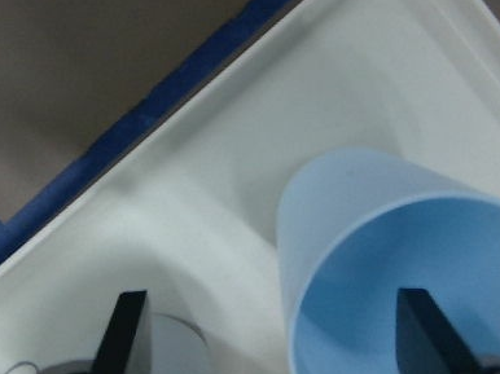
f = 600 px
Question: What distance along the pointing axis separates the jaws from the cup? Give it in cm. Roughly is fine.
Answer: 7 cm

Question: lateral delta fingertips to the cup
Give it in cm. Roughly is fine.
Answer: Right by 4 cm

